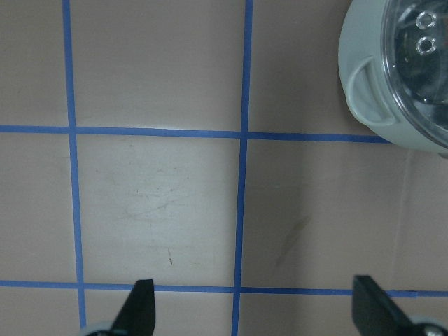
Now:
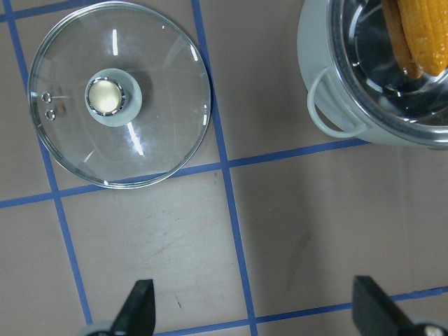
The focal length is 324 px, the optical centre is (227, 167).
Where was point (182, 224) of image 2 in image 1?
[190, 184]
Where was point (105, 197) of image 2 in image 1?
[121, 143]
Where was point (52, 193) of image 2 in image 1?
[69, 128]
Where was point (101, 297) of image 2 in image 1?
[96, 240]
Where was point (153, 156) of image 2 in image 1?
[177, 112]
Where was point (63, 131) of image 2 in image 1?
[92, 68]
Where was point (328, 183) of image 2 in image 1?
[337, 173]
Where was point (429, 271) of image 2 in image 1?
[410, 274]
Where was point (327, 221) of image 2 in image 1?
[328, 209]
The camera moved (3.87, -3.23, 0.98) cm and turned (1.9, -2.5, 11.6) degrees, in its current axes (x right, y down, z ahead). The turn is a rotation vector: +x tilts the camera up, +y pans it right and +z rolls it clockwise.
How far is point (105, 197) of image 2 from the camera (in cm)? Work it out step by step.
In image 1: (121, 143)
Lens distortion: small
Without the rotation = (121, 143) rotated by (-1.9, 2.5, -11.6) degrees = (135, 174)
Disparity in x = 135 - 105 = 30 px
Pixels from centre = 135 - 227 = -92 px
Depth = (focal length * move right - pixels from centre * move ahead) / disparity = (324 * 3.87 - (-92) * 0.98) / 30 = (1253.88 - (-90.16)) / 30 = 1344.04 / 30 = 44.8 cm
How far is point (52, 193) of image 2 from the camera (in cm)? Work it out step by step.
In image 1: (69, 128)
Lens distortion: small
Without the rotation = (69, 128) rotated by (-1.9, 2.5, -11.6) degrees = (83, 170)
Disparity in x = 83 - 52 = 31 px
Pixels from centre = 83 - 227 = -144 px
Depth = (focal length * move right - pixels from centre * move ahead) / disparity = (324 * 3.87 - (-144) * 0.98) / 31 = (1253.88 - (-141.12)) / 31 = 1395 / 31 = 45.0 cm
